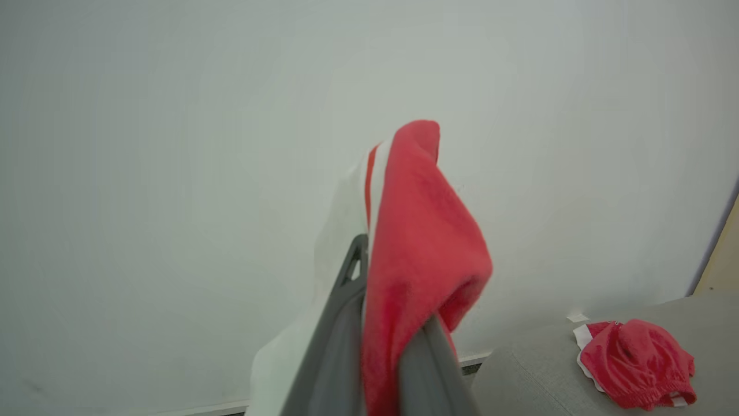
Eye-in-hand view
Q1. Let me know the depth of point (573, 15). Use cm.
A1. 62.8

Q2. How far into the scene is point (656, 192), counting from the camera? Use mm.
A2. 914

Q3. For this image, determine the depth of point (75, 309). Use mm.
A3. 497

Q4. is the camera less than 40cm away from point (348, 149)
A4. no

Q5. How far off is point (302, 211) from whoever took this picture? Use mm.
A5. 576

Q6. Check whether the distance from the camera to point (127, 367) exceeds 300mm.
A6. yes

